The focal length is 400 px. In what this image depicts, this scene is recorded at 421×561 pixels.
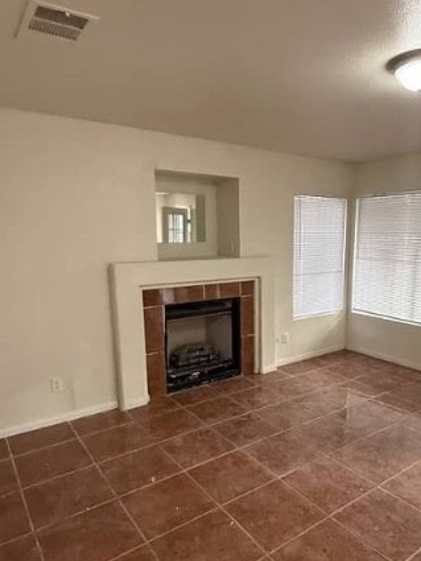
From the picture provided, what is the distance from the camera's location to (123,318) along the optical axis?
11.5 ft

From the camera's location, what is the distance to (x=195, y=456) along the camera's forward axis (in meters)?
2.73

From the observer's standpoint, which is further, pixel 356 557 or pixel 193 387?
pixel 193 387

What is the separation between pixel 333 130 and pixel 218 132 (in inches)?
39.1

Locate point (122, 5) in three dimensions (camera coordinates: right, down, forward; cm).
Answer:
(-33, -106, 167)

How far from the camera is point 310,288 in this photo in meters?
4.74

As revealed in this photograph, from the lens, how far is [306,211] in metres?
4.61

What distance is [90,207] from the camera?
133 inches

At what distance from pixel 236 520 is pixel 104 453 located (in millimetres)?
1163

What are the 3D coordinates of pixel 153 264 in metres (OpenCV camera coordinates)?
(-0.47, -0.12, 3.60)

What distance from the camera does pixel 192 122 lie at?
3.27m

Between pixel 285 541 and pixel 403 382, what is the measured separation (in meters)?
2.61

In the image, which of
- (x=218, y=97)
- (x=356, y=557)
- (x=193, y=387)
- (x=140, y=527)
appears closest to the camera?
(x=356, y=557)

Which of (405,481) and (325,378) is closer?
(405,481)

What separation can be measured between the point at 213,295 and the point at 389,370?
2212 mm

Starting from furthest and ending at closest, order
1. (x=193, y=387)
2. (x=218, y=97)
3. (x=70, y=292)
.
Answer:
(x=193, y=387) > (x=70, y=292) > (x=218, y=97)

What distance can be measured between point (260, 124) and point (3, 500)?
3.13 metres

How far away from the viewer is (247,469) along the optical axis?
253 centimetres

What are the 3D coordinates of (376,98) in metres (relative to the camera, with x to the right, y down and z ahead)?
(1.11, -1.19, 2.57)

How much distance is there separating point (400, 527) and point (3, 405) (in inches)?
112

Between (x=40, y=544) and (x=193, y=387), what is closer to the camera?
(x=40, y=544)

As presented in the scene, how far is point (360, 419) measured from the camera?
10.3 ft

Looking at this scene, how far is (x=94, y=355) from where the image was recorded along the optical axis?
3.49 meters
